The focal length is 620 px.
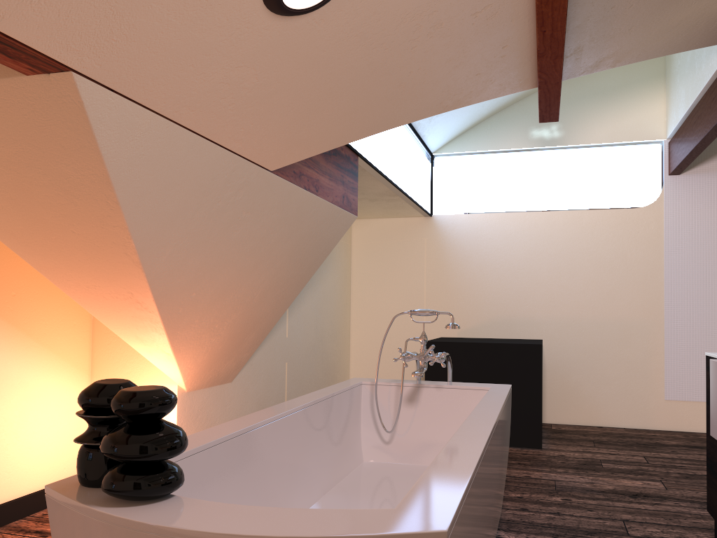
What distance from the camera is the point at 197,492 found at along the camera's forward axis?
1.59 m

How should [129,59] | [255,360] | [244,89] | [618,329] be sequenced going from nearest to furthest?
[129,59] < [244,89] < [255,360] < [618,329]

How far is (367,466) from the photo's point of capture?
2.86 metres

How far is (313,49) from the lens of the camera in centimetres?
184

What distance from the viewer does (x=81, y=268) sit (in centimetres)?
227

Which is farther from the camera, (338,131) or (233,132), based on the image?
(338,131)

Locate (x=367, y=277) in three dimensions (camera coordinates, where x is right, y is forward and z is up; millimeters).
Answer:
(93, 6110, 165)

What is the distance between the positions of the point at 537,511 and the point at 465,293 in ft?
9.50

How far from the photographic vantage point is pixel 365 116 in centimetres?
243

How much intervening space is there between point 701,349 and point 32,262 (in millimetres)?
5093

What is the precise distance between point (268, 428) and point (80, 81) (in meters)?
1.14

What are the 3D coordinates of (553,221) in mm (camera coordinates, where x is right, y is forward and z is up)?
(1770, 5632, 661)

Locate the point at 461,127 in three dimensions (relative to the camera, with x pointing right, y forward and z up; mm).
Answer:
(949, 5737, 1541)

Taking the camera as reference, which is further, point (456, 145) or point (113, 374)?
point (456, 145)

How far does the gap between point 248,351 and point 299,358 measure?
4.02 feet

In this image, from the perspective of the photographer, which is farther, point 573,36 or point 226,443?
point 573,36

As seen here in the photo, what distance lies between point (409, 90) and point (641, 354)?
13.0ft

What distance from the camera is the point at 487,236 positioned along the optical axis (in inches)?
228

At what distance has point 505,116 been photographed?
5831 mm

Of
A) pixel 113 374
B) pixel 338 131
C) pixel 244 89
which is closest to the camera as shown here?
pixel 244 89

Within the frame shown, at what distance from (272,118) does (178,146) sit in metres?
0.35

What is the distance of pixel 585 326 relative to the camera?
18.1ft

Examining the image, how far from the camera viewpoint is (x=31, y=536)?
273 centimetres
